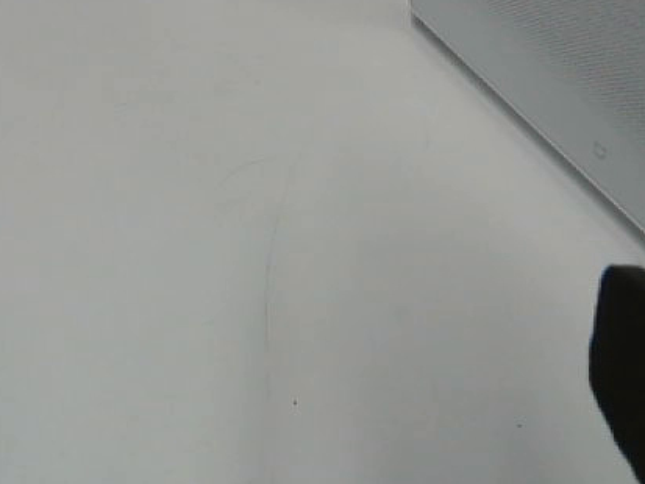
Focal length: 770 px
What's the camera's distance to the surface at (425,16)? (in millimeters) A rough figure will do.
525
Relative to the surface at (455,322), how far back does the surface at (450,88) sit? (in millimeters) A rough figure will do.
96
Find the depth of the surface at (642,33). (in millimeters) A rough figure will do.
359
What's the distance from my viewpoint to the surface at (19,110)? (in millimeters) A rough figure will do.
509
